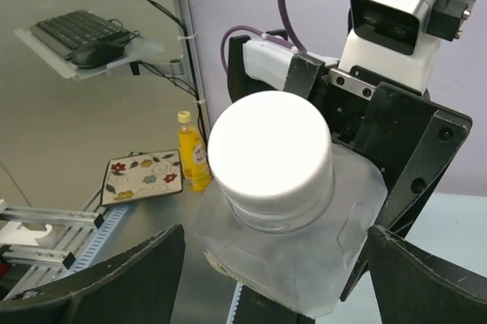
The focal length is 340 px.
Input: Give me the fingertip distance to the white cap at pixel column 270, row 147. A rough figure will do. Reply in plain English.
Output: 56mm in a straight line.
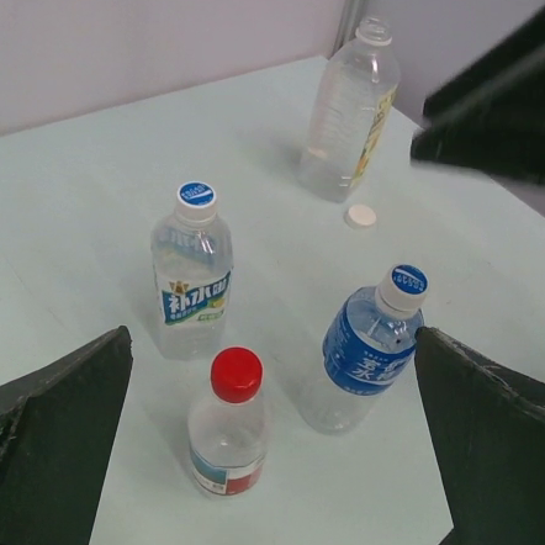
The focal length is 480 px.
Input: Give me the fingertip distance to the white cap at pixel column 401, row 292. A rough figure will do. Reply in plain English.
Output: 180mm in a straight line.
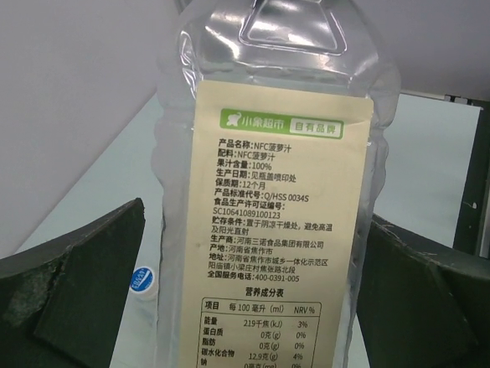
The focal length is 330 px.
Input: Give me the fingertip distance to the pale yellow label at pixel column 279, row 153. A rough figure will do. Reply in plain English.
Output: 58mm in a straight line.
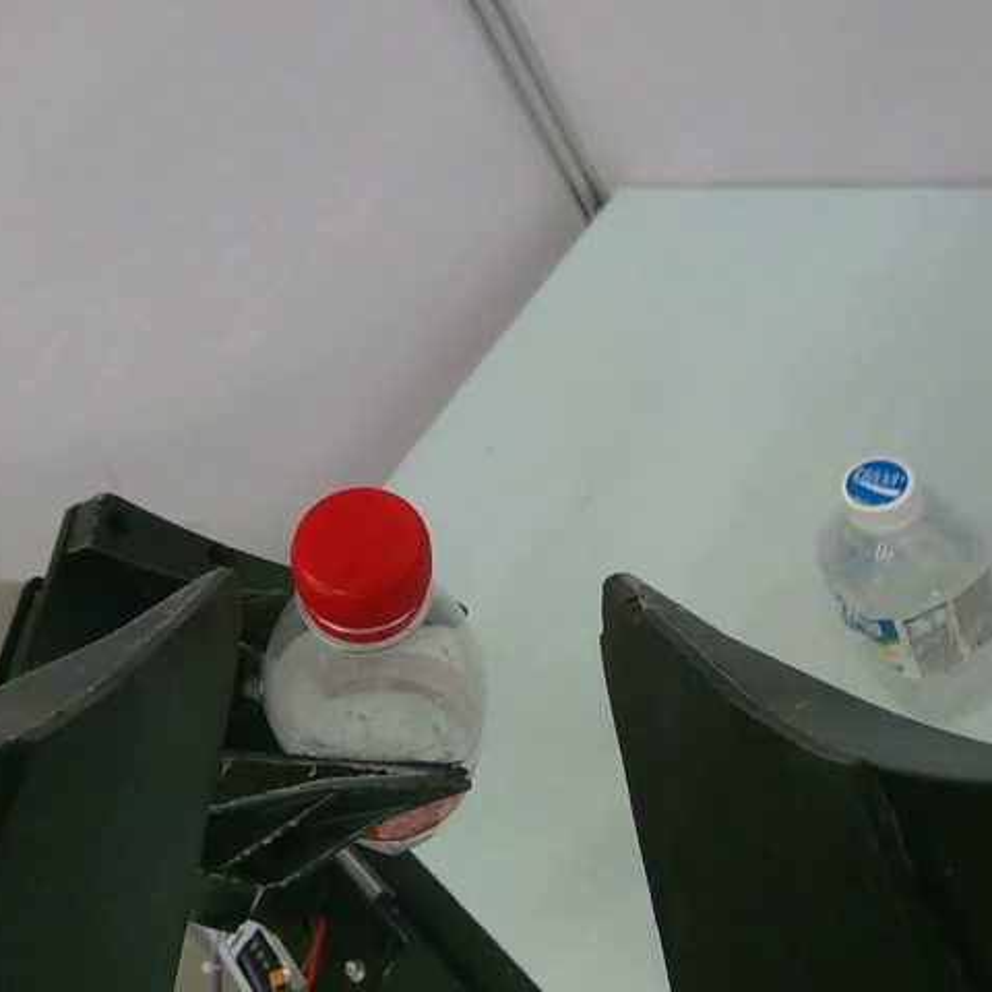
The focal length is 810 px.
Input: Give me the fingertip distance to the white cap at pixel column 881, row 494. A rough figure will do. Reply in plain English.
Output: 275mm in a straight line.
